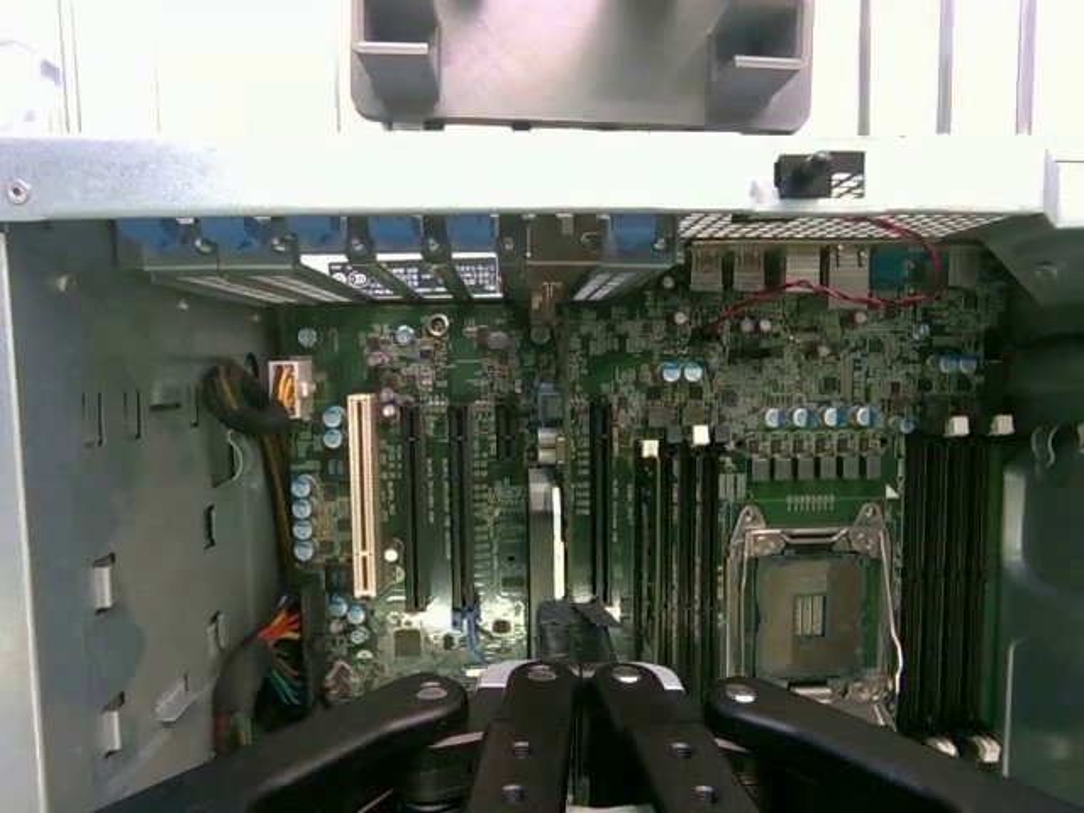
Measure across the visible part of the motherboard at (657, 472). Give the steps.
Physical size ≈ 27.5 cm
Endpoints: (292, 472), (908, 472)
Apparent size = 908 - 292 = 616 px
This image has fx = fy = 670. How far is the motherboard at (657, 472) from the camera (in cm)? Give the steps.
Distance from the camera = focal length * physical size / apparent size = 670 * 27.5 / 616 = 29.9 cm
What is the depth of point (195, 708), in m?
0.217
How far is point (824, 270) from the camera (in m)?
0.266
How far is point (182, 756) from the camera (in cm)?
20.8
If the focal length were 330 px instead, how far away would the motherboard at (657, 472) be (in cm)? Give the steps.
Distance from the camera = focal length * physical size / apparent size = 330 * 27.5 / 616 = 14.7 cm
